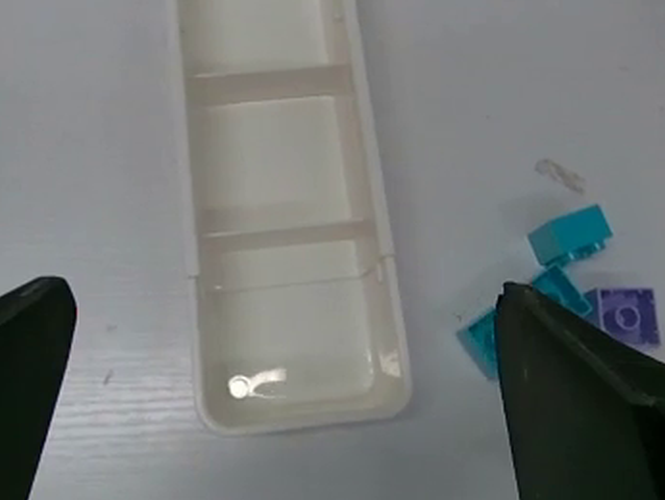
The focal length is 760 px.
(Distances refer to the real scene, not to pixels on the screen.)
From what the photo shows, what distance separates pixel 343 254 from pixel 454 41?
151 millimetres

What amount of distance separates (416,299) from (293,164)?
0.10m

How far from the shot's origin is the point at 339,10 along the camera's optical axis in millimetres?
400

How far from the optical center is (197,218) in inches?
14.20

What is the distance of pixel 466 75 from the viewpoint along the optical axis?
0.45m

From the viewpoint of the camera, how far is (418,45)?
0.45 meters

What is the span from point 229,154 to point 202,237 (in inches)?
2.67

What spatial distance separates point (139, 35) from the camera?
1.438 ft

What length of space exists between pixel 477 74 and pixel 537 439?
362mm

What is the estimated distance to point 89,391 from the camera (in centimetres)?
39.3

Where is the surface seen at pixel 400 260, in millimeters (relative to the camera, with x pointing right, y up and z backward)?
(38, -6, -423)

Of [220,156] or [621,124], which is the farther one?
[621,124]

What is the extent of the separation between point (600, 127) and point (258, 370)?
24.6cm

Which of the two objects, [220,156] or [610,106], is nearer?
[220,156]

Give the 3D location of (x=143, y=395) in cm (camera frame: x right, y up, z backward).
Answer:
(-9.9, -7.6, -39.5)

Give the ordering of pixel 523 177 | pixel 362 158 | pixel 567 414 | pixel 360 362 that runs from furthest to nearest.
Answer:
pixel 523 177, pixel 360 362, pixel 362 158, pixel 567 414

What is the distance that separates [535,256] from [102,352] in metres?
0.24

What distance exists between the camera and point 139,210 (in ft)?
1.36

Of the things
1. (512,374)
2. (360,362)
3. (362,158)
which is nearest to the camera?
(512,374)

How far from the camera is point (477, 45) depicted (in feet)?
1.50

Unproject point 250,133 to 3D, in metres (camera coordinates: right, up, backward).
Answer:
(-0.047, 0.066, -0.427)

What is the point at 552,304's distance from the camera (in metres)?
0.13
